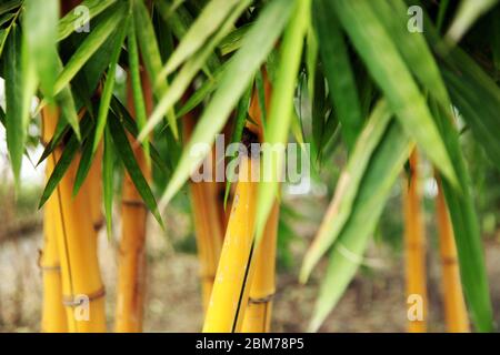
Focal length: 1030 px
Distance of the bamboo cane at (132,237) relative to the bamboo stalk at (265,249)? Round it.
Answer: 0.4 metres.
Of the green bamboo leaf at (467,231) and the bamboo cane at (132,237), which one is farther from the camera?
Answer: The bamboo cane.
